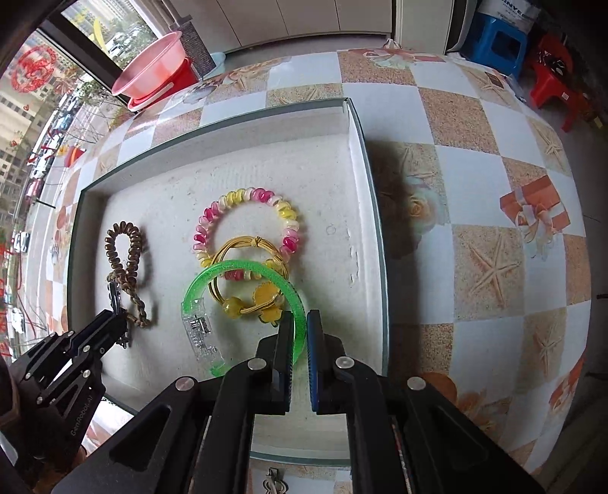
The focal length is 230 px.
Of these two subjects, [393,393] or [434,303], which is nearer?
[393,393]

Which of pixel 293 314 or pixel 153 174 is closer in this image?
pixel 293 314

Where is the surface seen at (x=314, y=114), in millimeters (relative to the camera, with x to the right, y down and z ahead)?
(11, -94, 130)

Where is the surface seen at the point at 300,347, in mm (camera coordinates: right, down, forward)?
(1, 49, 123)

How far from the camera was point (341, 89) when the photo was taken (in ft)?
0.505

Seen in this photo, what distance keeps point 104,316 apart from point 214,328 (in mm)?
106

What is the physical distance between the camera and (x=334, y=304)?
13.4 cm

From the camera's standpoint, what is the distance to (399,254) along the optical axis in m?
0.133

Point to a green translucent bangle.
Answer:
[205,277]

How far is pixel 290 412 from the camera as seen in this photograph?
129mm

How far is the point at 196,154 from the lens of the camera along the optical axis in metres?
0.163

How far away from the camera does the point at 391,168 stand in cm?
14.1

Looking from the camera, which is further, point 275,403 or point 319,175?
point 319,175

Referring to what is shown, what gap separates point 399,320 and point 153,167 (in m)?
0.229

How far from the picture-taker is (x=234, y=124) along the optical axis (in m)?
0.136

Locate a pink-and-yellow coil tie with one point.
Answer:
[213,217]

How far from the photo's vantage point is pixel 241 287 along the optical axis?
0.144m

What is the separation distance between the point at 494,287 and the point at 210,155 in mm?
233

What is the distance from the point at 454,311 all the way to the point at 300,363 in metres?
0.102

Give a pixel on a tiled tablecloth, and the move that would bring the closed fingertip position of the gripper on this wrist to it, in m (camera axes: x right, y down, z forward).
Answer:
(475, 160), offset (0.134, -0.112, -0.002)
